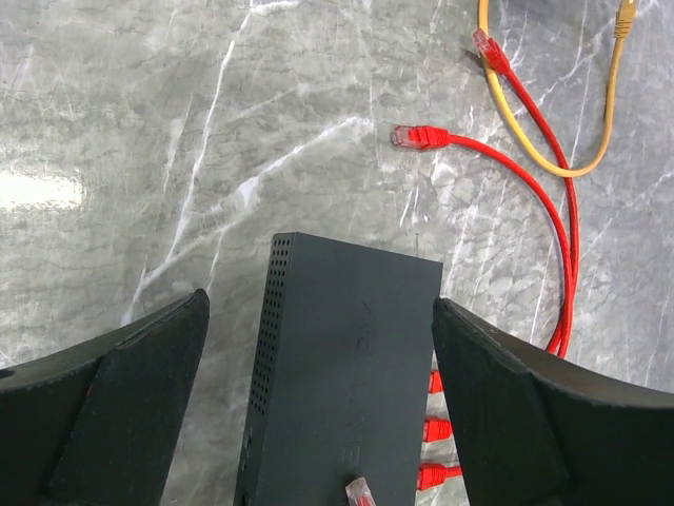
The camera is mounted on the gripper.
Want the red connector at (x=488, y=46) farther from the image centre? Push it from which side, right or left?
left
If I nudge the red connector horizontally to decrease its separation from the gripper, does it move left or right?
left
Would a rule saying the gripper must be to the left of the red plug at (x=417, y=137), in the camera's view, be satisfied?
yes
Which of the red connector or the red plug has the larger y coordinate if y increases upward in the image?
the red connector
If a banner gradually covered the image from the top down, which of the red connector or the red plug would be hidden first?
the red connector
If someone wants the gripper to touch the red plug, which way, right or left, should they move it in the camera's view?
right
